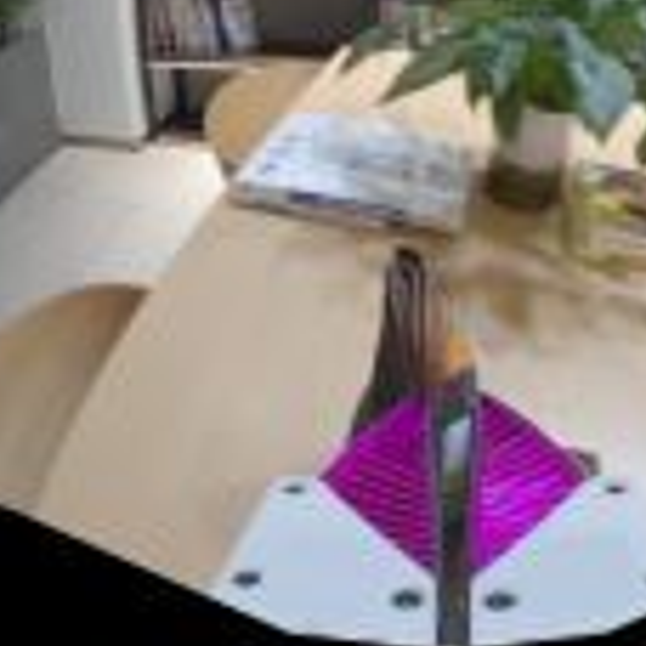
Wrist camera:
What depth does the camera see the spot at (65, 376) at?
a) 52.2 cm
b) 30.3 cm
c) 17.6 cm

a

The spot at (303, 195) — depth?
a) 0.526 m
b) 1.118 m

a

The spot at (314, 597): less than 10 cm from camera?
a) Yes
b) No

a

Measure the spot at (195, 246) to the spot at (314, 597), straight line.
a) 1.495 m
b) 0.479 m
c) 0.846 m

b

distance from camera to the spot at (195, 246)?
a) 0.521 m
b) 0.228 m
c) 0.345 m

a

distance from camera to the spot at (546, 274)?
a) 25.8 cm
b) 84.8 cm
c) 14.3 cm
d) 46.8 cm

d

